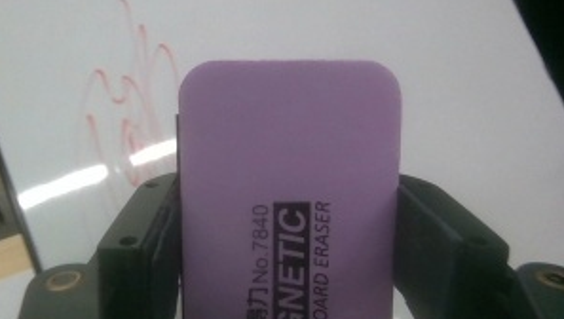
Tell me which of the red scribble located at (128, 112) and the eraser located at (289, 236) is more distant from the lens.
red scribble

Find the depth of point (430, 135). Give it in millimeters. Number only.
283

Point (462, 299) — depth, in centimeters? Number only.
7.1

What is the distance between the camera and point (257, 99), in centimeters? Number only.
9.2

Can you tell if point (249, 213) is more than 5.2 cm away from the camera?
yep

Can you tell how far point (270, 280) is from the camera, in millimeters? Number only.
90

